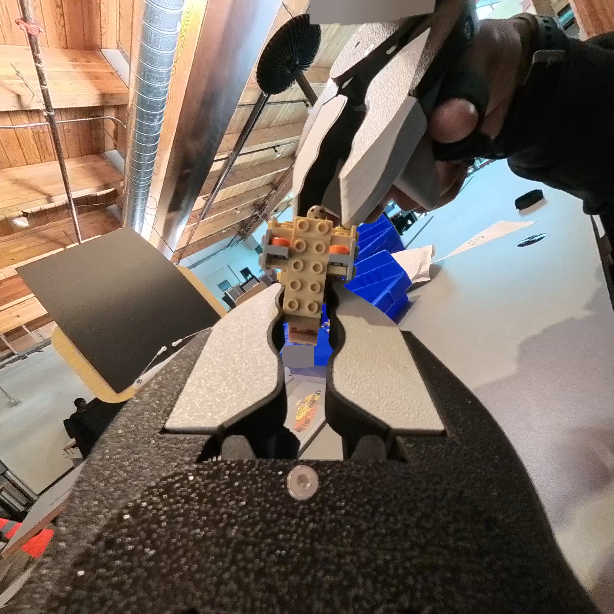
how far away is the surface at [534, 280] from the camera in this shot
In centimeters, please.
The camera is 30.3 cm from the surface at [534, 280].

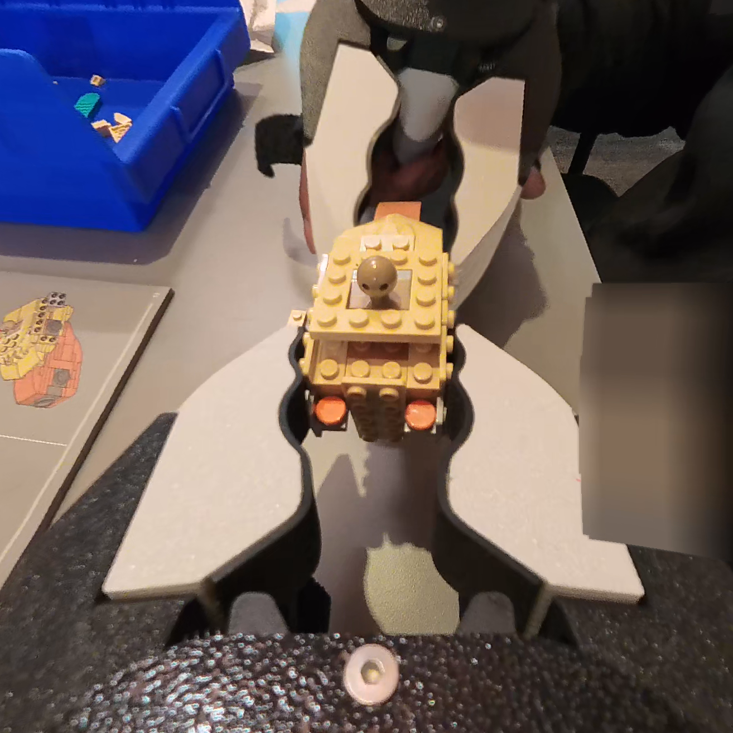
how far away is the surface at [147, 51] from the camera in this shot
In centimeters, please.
The camera is 36.8 cm from the surface at [147, 51].

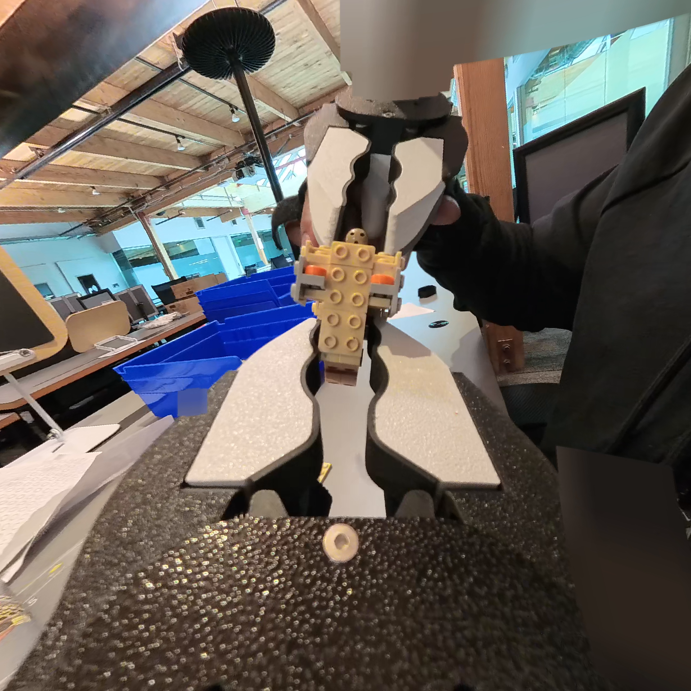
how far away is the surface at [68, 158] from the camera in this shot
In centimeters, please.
The camera is 463.2 cm from the surface at [68, 158].

